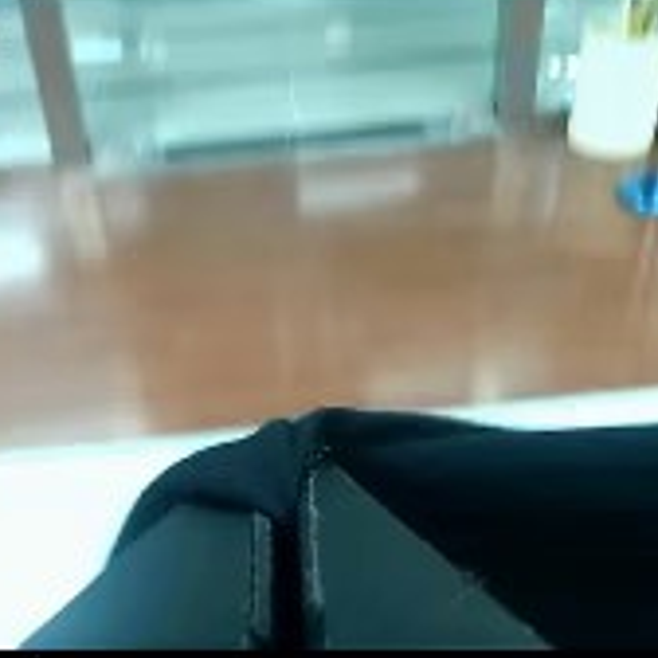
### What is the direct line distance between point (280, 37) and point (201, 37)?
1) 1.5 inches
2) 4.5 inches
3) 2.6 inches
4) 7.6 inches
3) 2.6 inches

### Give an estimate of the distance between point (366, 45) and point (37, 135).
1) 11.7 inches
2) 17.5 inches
1) 11.7 inches

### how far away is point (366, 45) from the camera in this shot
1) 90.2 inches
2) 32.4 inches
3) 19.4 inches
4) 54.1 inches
2) 32.4 inches

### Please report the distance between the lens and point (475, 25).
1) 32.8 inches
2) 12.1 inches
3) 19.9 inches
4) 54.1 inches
1) 32.8 inches

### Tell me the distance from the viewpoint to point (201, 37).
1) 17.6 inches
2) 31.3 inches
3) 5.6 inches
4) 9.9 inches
2) 31.3 inches

